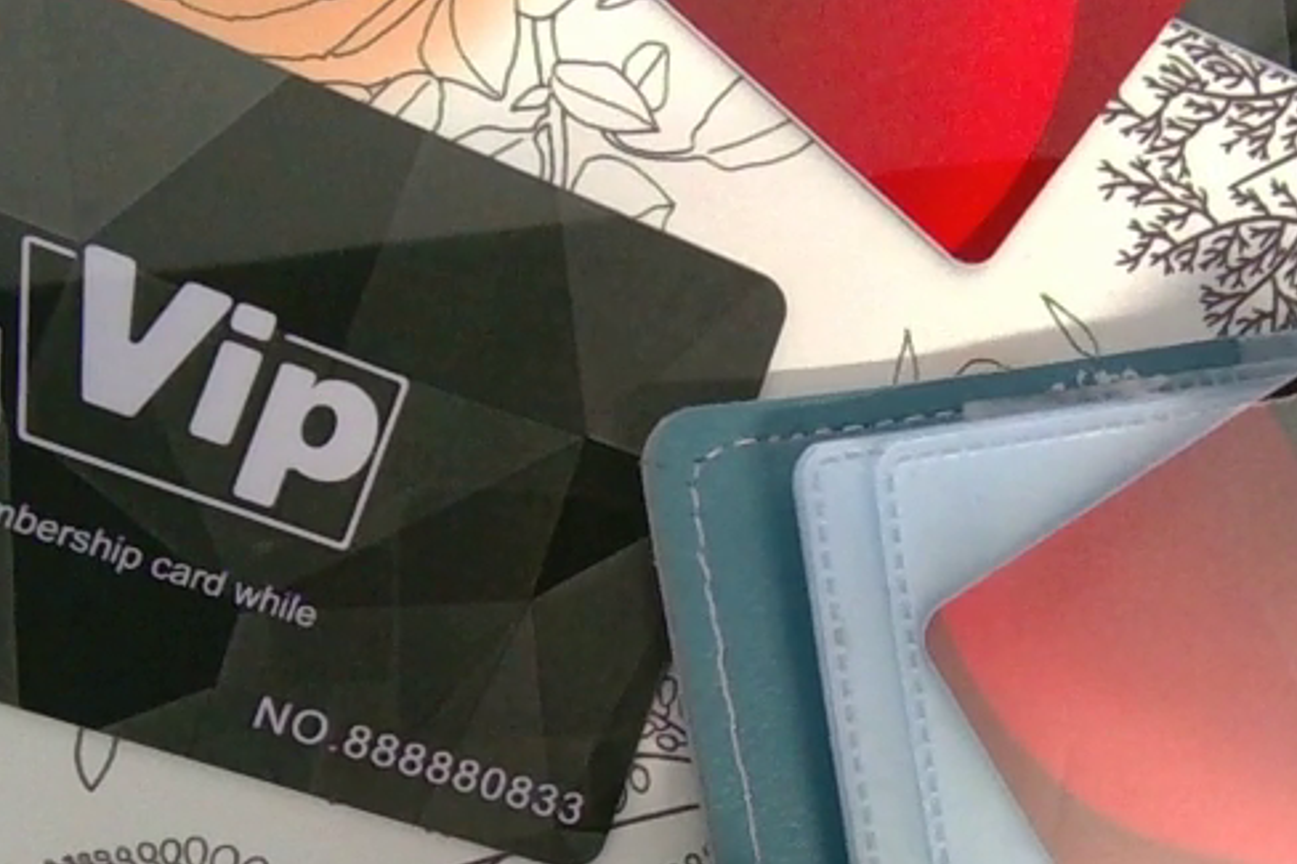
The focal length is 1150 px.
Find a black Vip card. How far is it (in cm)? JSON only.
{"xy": [280, 362], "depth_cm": 9.1}
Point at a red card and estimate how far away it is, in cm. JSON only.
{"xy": [947, 70], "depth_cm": 10.5}
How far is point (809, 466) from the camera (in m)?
0.095
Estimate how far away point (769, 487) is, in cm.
9.7
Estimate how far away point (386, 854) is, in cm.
9.3
